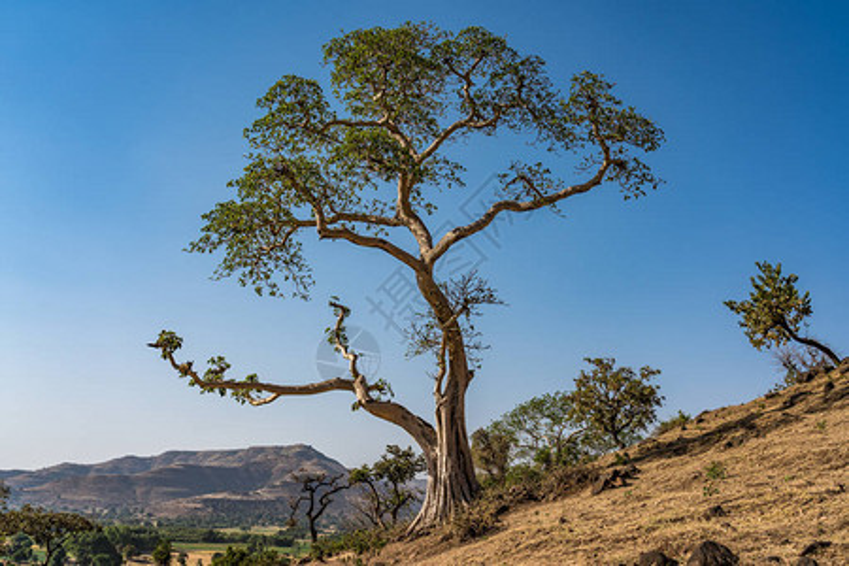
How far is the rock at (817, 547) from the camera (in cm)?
569.5
